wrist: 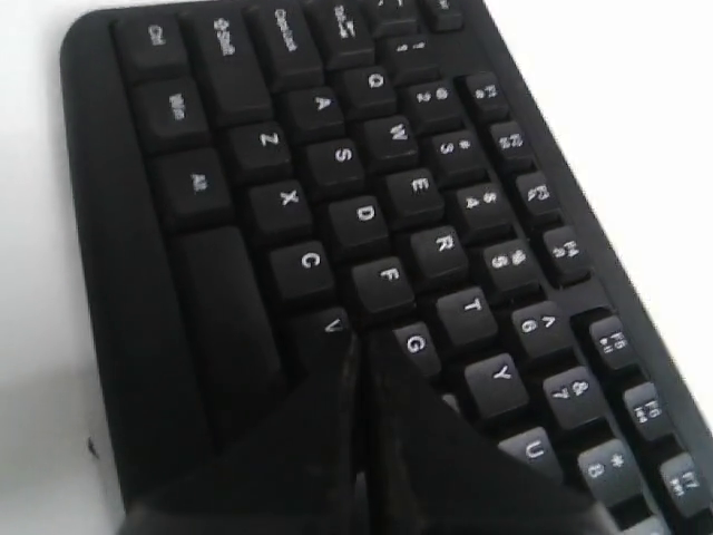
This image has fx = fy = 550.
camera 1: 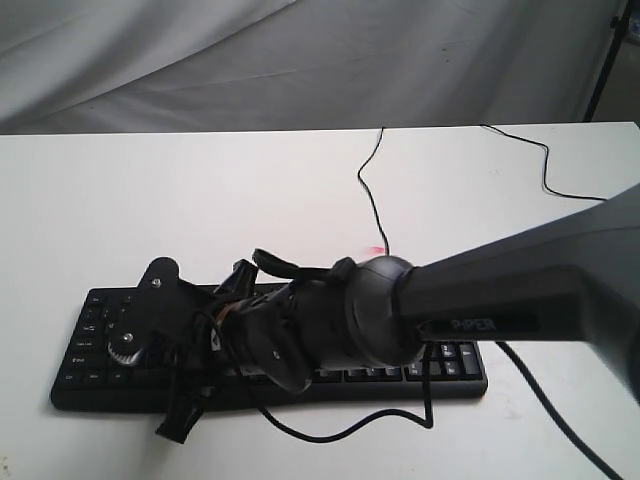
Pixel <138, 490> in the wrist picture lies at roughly 119 mm from the camera.
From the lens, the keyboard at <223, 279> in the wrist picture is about 136 mm away.
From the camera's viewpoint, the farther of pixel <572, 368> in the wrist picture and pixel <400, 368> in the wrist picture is pixel <572, 368> in the wrist picture.
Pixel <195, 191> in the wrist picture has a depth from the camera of 144 mm.
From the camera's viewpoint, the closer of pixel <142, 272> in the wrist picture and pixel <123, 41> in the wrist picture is pixel <142, 272> in the wrist picture.
